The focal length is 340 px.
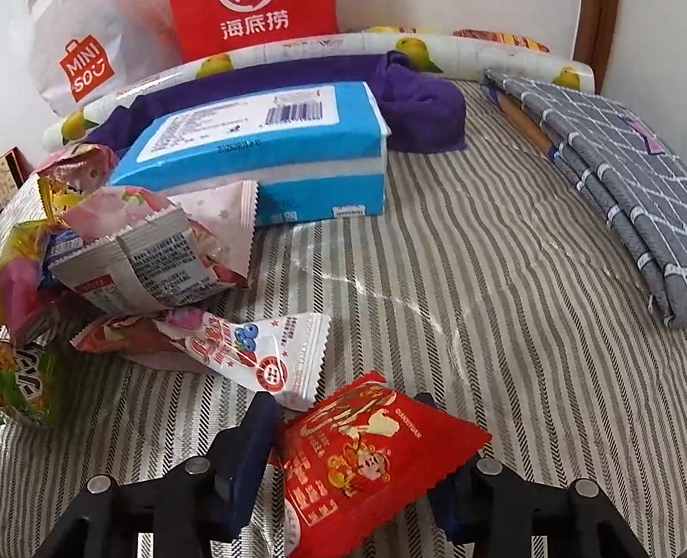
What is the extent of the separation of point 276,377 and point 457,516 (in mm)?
81

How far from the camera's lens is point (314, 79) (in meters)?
0.36

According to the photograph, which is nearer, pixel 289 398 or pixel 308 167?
pixel 289 398

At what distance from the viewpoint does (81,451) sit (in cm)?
11.0

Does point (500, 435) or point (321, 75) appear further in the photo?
point (321, 75)

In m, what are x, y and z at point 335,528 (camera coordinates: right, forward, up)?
(-0.002, 0.059, -0.053)

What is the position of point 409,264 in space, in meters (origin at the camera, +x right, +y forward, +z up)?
(0.033, 0.168, 0.007)

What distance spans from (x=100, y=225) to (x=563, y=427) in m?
0.21

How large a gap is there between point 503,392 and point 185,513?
122 millimetres

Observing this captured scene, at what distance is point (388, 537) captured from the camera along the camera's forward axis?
92mm

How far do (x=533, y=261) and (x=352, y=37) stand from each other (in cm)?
36.0

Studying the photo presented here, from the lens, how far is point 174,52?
39.8 cm

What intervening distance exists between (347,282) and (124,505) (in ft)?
0.43

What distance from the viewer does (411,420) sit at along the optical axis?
0.250 ft

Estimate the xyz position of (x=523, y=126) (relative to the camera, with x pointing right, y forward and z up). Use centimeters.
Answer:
(17.3, 27.6, 15.3)

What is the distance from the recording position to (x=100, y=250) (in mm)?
102

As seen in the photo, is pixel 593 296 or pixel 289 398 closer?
pixel 289 398

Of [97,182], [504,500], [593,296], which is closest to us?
[504,500]

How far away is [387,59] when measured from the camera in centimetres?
33.4

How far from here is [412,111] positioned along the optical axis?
0.23 meters

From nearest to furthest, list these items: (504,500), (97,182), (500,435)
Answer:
(504,500) < (500,435) < (97,182)

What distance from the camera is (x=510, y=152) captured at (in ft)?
0.82

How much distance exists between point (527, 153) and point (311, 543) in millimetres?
308
